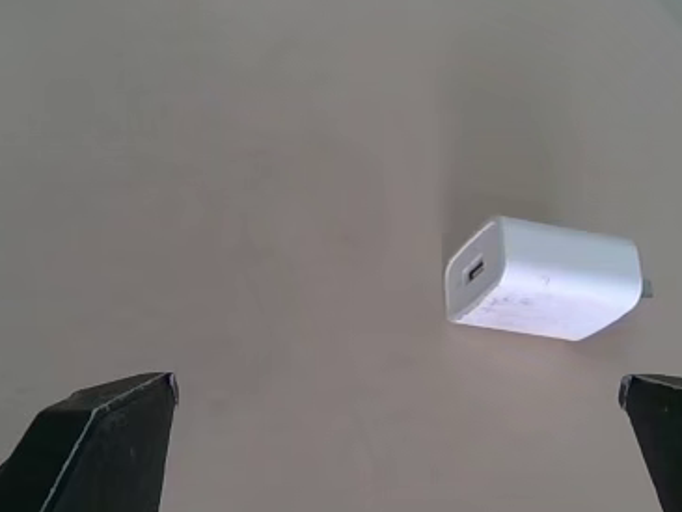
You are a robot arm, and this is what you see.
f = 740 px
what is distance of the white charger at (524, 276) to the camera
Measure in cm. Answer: 21.3 centimetres.
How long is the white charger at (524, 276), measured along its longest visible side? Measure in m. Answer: 0.060 metres.
